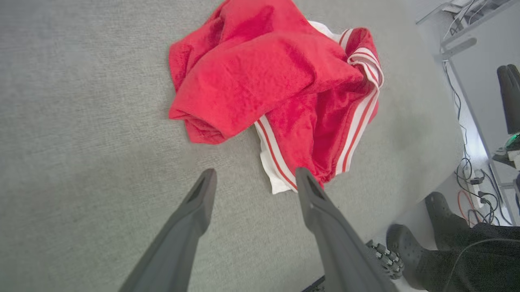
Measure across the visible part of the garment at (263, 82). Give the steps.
Physical size ≈ 20.9 cm
Edges: (178, 41), (362, 131)
Size in pixels = √((362 - 178)² + (131 - 41)²) = 205 px
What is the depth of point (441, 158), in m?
0.40
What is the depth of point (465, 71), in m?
1.15
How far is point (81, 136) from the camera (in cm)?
16.3
